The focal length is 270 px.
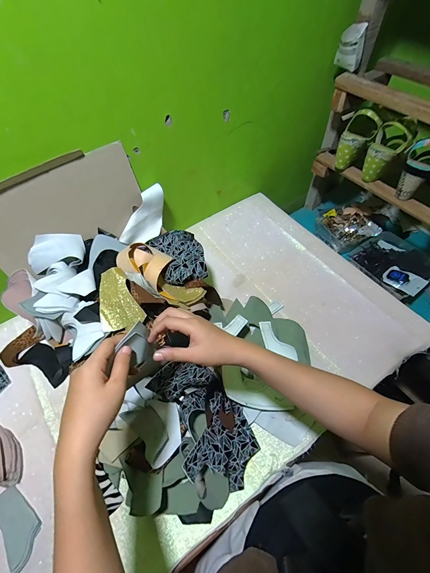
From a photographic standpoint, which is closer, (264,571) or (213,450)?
(264,571)

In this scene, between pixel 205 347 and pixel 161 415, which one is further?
pixel 161 415

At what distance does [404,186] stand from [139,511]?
840 millimetres

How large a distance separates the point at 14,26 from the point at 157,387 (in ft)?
1.853

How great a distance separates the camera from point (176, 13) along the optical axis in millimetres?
455

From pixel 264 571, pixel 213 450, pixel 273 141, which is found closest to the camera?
pixel 264 571

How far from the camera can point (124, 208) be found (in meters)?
0.610

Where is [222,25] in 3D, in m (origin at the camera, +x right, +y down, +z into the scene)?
(0.013, -0.480, 0.504)

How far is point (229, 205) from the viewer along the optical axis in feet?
2.791

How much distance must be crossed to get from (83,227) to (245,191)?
508mm

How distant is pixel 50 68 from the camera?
410mm

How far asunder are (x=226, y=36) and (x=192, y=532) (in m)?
0.873

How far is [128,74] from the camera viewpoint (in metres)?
0.469

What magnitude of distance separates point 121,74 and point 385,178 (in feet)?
2.163

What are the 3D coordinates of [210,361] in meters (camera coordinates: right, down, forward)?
(-0.006, 0.099, 0.361)

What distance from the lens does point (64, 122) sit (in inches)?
18.16

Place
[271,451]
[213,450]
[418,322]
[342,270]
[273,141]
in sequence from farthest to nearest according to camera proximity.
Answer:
[273,141], [342,270], [418,322], [271,451], [213,450]

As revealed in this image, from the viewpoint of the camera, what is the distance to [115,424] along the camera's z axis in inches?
19.36

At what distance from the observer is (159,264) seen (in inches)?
21.42

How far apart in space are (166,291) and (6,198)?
32.0 centimetres

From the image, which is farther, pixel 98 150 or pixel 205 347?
pixel 98 150

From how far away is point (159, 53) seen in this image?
0.476m

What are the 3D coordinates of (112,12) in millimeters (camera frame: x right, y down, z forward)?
(-151, -401, 401)
